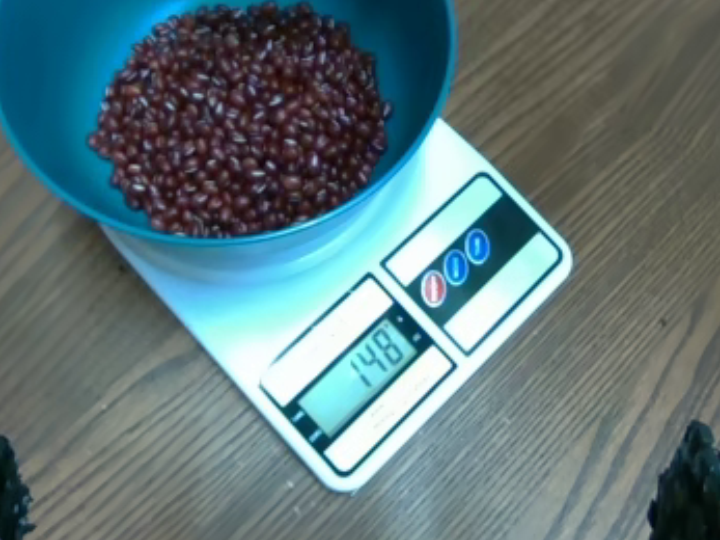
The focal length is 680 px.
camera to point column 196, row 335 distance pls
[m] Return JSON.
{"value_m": 0.291}
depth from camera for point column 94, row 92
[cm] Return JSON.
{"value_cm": 28.4}
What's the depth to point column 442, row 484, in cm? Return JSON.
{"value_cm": 29.4}
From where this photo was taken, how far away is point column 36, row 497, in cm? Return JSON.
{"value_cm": 28.4}
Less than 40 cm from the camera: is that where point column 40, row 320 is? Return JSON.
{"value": true}
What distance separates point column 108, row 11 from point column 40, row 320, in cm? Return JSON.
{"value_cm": 14.1}
